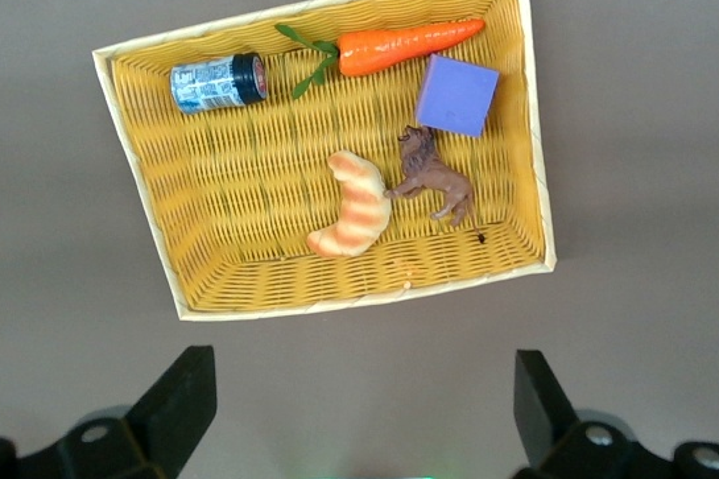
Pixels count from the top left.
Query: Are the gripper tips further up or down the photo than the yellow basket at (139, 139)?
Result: The gripper tips are further down in the photo.
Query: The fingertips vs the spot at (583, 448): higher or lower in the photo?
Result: The fingertips are higher in the photo.
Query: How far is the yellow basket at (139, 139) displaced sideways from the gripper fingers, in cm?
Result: To line the gripper up with the yellow basket at (139, 139), it needs to move 23 cm left.
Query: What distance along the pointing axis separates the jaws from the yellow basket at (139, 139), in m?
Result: Depth-wise, along the approach, the yellow basket at (139, 139) lies in front of the fingers by 0.32 m.
